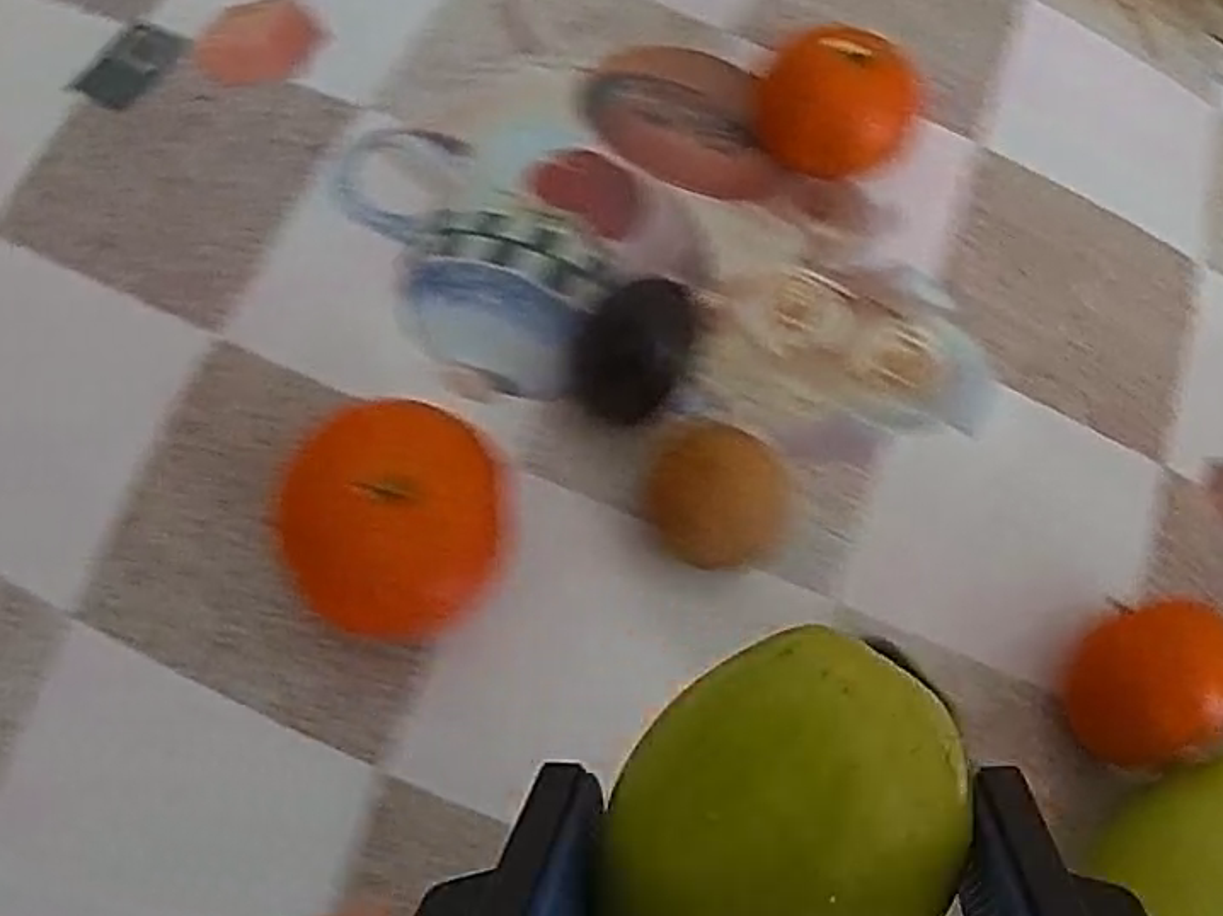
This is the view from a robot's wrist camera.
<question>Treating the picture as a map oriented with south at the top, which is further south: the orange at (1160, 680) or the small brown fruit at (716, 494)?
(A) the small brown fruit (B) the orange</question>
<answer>A</answer>
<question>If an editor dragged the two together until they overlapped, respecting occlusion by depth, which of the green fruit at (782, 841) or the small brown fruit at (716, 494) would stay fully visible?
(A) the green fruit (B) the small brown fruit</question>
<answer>A</answer>
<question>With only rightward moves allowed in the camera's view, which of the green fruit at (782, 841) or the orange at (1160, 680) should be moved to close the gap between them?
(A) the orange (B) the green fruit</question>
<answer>B</answer>
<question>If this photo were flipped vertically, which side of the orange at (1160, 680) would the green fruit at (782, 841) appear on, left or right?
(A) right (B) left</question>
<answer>B</answer>
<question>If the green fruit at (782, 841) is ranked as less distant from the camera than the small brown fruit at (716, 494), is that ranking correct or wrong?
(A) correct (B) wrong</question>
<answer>A</answer>
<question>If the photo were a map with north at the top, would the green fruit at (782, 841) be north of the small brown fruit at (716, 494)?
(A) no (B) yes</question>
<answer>A</answer>
